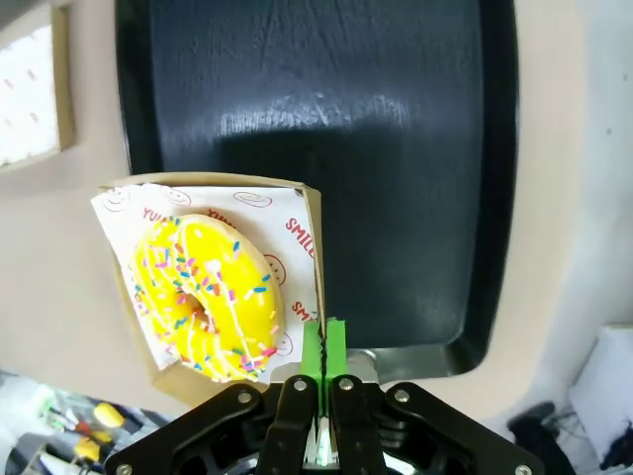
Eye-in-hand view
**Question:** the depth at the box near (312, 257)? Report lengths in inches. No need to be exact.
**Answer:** 6

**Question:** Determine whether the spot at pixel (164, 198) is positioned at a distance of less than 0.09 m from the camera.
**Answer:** no

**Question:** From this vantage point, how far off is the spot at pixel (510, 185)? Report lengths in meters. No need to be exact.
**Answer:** 0.23

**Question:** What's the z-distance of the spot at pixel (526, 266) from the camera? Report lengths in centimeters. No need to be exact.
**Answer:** 28

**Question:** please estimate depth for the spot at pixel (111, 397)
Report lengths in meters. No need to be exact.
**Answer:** 0.41

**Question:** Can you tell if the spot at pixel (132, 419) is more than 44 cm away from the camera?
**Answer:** yes

